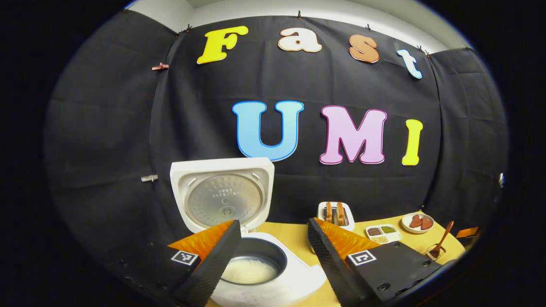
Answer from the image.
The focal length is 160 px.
Question: Estimate the distance from the camera to the spot at pixel (401, 176).
a) 451 millimetres
b) 660 millimetres
c) 308 millimetres
Answer: b

Question: Estimate the distance from the camera to the spot at pixel (342, 115).
a) 665 millimetres
b) 2890 millimetres
c) 6023 millimetres
d) 1387 millimetres
Answer: a

Question: Estimate the distance from the camera to the spot at pixel (373, 52).
a) 594 millimetres
b) 318 millimetres
c) 1111 millimetres
d) 170 millimetres
Answer: a

Question: Estimate the distance from the camera to the spot at pixel (376, 186).
a) 674 millimetres
b) 352 millimetres
c) 1290 millimetres
Answer: a

Question: Estimate the distance from the camera to the spot at pixel (368, 149).
a) 142 millimetres
b) 670 millimetres
c) 309 millimetres
d) 1456 millimetres
Answer: b

